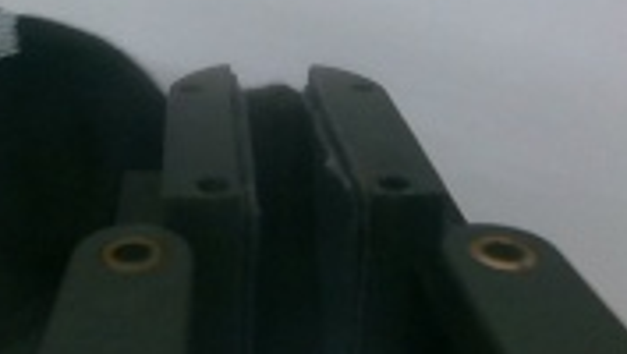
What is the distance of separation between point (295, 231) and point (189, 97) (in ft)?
0.074

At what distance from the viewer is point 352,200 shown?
8.0 cm

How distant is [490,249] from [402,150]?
0.017 meters

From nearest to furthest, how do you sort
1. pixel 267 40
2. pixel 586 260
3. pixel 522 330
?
1. pixel 522 330
2. pixel 586 260
3. pixel 267 40

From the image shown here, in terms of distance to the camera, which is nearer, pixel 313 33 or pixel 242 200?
pixel 242 200

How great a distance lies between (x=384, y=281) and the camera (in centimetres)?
8.1

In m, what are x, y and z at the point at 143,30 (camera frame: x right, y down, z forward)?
(-0.045, -0.039, 0.197)

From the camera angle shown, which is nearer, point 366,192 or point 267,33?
point 366,192

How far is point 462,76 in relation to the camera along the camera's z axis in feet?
0.629

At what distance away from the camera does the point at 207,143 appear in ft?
0.286

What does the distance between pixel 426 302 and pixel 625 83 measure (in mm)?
136

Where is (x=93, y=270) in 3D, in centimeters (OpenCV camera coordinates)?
(-2.0, 0.8, 6.8)

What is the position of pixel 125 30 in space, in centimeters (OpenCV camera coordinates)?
(-5.0, -3.9, 19.7)

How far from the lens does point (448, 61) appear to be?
0.194 metres

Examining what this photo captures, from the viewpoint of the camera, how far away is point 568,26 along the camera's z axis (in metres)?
0.202

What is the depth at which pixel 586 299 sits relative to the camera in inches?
2.69

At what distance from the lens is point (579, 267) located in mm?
165

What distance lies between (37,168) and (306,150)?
6.0 centimetres

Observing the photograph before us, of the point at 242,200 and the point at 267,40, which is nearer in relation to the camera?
the point at 242,200

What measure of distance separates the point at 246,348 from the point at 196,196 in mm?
17

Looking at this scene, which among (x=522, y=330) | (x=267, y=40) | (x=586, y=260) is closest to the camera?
(x=522, y=330)

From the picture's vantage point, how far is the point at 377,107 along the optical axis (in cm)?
9.6
